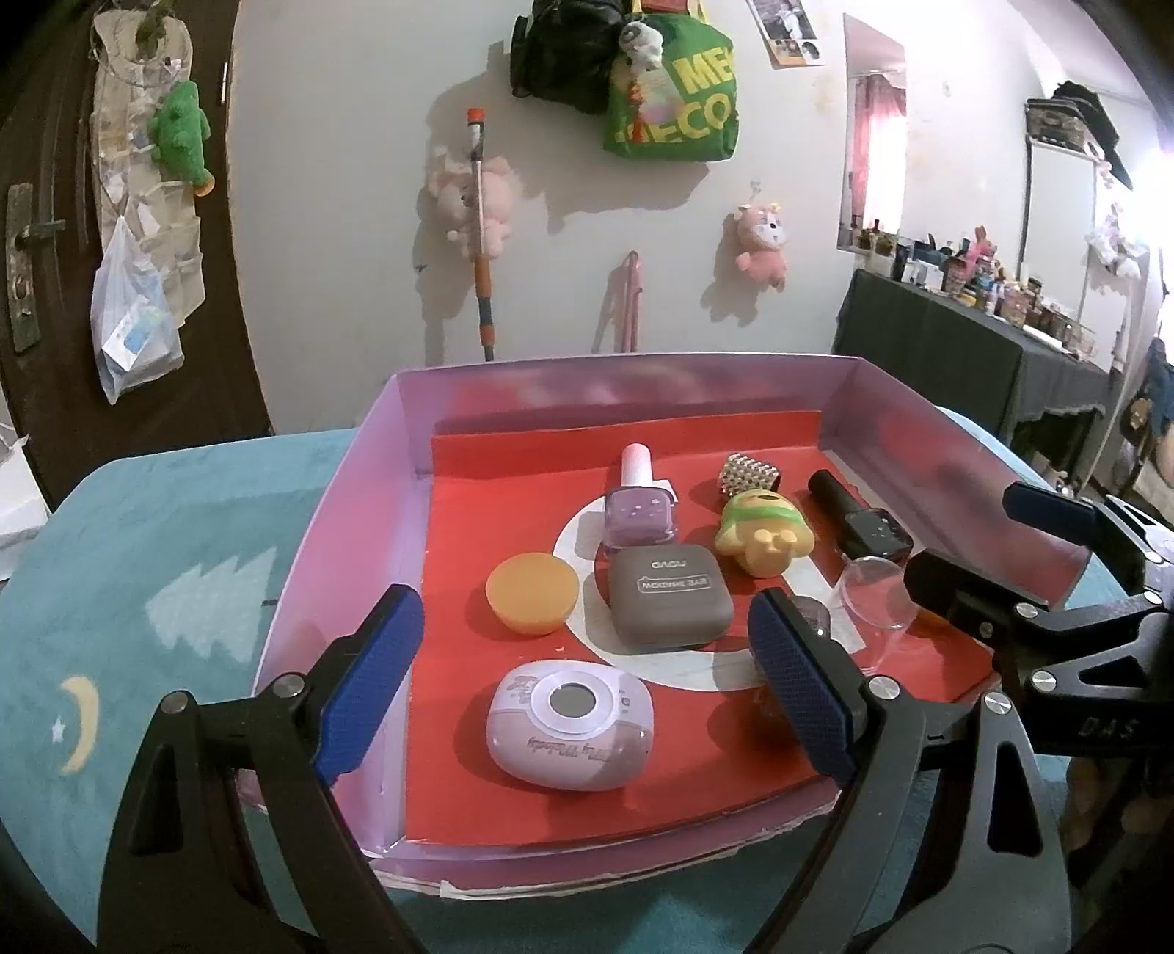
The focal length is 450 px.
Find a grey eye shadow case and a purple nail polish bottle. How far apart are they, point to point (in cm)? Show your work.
Grey eye shadow case: at (670, 597), depth ~ 17.0 cm
Purple nail polish bottle: at (637, 511), depth ~ 21.2 cm
Offset across the image ~ 3.1 cm
Depth offset = 21.2 - 17.0 = 4.2 cm
Distance = sqrt(offset across the image**2 + depth offset**2) = sqrt(3.1**2 + 4.2**2) = 5.2 cm
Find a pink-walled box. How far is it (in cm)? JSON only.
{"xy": [943, 485], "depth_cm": 21.1}
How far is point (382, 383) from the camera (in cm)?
115.1
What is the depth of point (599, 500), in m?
0.25
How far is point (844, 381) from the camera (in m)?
0.29
